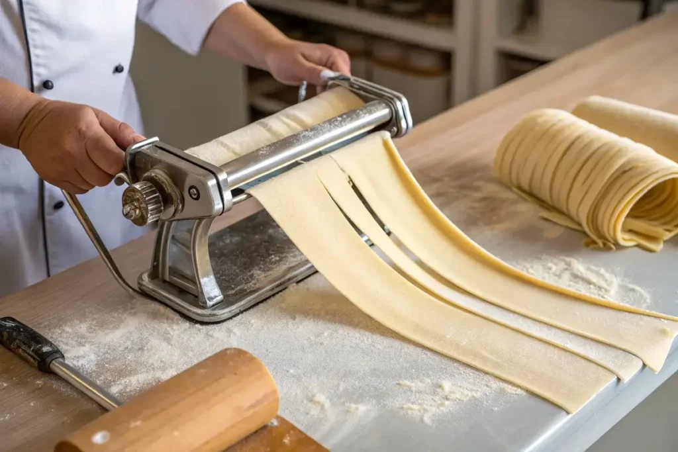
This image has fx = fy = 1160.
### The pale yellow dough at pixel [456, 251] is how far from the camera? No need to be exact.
1.07 m

